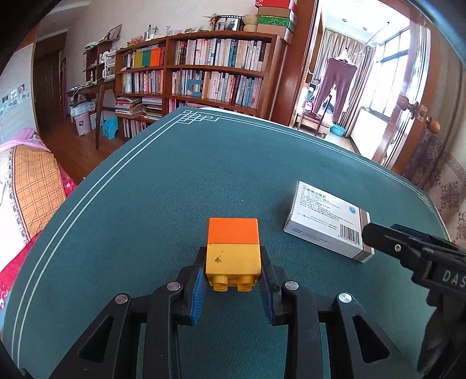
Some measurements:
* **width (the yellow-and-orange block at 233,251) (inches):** 1.2
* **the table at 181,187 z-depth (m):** 0.190
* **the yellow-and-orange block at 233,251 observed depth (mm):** 102
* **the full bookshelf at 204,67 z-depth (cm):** 93.5
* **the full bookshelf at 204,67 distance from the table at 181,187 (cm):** 118.0
